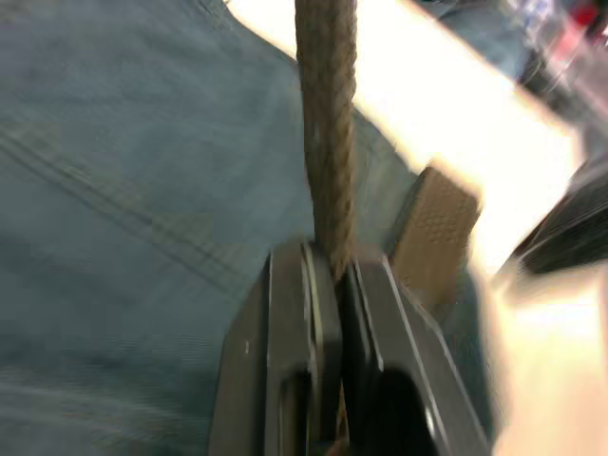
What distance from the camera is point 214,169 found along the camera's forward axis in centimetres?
17.5

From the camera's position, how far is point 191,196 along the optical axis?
0.162 m

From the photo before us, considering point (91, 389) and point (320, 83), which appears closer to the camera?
point (320, 83)

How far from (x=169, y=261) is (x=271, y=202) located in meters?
0.056

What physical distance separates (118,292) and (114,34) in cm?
14.0

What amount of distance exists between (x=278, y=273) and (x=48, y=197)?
114mm

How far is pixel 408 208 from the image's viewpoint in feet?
0.687

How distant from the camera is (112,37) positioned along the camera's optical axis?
0.190m

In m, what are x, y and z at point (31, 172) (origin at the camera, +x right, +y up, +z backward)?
(-0.102, 0.020, -0.139)

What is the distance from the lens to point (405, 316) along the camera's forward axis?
0.209ft

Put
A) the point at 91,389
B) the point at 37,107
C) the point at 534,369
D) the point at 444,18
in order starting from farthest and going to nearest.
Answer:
the point at 444,18 > the point at 534,369 > the point at 37,107 > the point at 91,389

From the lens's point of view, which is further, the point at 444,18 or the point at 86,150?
the point at 444,18

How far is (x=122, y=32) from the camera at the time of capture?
7.63 inches

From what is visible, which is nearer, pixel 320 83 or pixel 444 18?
pixel 320 83

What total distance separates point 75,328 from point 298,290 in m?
0.093

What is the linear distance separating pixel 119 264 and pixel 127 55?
115mm

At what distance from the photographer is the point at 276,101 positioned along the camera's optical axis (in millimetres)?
220

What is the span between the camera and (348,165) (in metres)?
0.071

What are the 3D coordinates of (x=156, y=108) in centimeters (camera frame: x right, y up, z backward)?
(-7.1, 5.7, -17.8)

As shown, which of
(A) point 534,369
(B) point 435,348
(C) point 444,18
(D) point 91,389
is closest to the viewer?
(B) point 435,348

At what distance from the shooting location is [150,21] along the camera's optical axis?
206mm

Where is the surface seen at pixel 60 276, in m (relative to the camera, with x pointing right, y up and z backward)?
(-0.083, -0.017, -0.126)

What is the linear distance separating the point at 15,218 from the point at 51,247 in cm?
1.6
